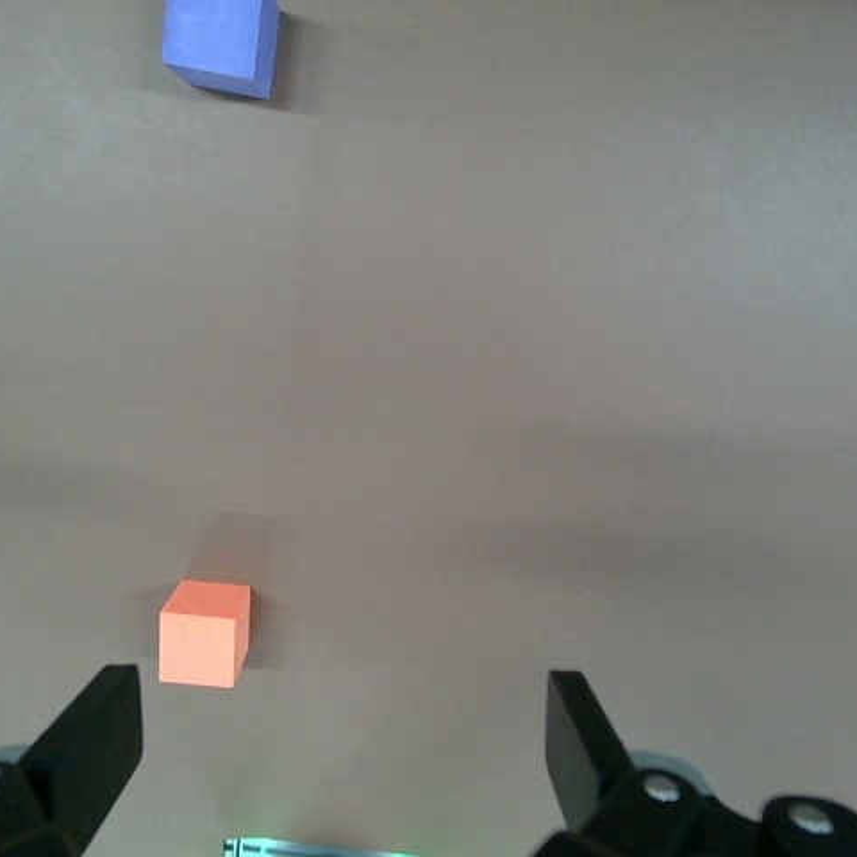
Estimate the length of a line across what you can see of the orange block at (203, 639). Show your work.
Real span ≈ 8.3 cm
Opposite edges: (200, 685), (207, 582)
Apparent span = √((207 - 200)² + (685 - 582)²) = 103 px
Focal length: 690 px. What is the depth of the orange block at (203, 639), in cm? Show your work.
Depth = focal length · real span / apparent span = 690 · 8.3 / 103 = 55.6 cm
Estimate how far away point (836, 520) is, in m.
0.583
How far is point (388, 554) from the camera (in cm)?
59.0
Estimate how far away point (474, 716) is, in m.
0.631
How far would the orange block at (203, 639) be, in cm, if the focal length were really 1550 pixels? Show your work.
Depth = focal length · real span / apparent span = 1550 · 8.3 / 103 = 124.9 cm
